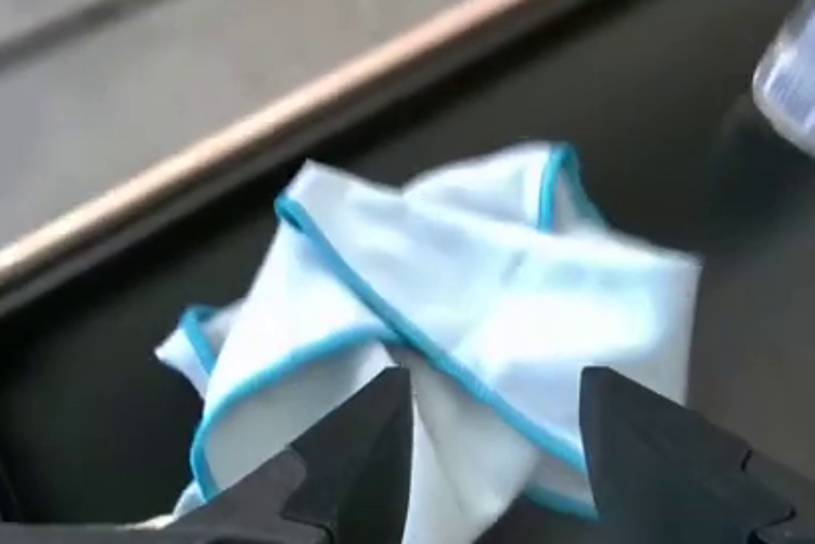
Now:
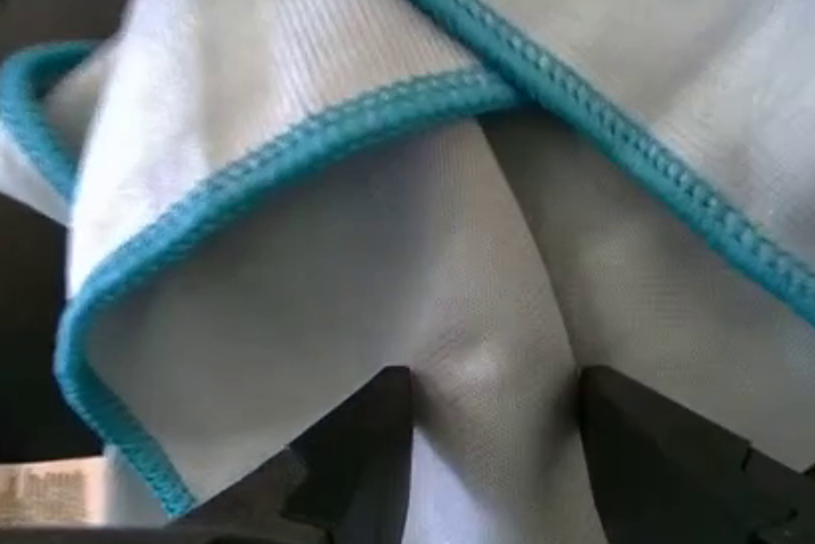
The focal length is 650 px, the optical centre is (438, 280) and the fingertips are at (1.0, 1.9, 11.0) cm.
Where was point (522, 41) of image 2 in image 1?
[403, 317]
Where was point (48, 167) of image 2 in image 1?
[203, 353]
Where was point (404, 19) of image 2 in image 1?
[359, 304]
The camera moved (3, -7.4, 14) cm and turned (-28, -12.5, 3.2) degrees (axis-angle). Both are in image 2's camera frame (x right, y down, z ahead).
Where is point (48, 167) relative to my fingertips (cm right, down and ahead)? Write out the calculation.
Same point in image 1: (203, 353)
Lens distortion: small
Corrected for the turn = (203, 353) rotated by (28, 12.5, -3.2) degrees = (342, 36)
Parallax in x = 342 - 48 = 294 px
Pixels from centre = 342 - 438 = -96 px
Depth = (focal length * move right - pixels from centre * move ahead) / parallax = (650 * 3 - (-96) * 14) / 294 = (1950 - (-1344)) / 294 = 3294 / 294 = 11.2 cm
Right of the camera = (x - centre x) * depth / focal length = (48 - 438) * 11.2 / 650 = -6.7 cm
Down from the camera = (y - centre y) * depth / focal length = (167 - 280) * 11.2 / 650 = -1.9 cm
Offset = (right, down, depth) - fingertips = (-6.7, -1.9, 11.2) - (1.0, 1.9, 11.0) = (-7.7, -3.8, 0.2) cm
Between the fingers? no
